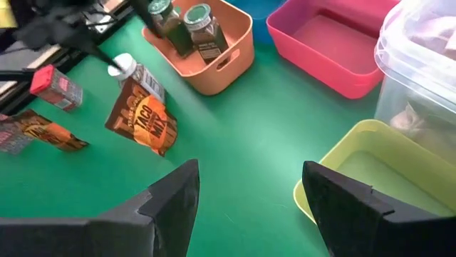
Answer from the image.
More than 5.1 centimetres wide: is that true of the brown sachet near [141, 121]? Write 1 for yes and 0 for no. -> 1
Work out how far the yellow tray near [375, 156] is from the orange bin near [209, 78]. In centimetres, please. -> 26
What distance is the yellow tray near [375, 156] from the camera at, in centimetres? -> 29
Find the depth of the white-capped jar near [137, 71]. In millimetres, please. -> 377
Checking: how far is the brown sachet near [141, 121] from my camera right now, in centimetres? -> 34
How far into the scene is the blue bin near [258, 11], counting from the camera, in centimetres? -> 49
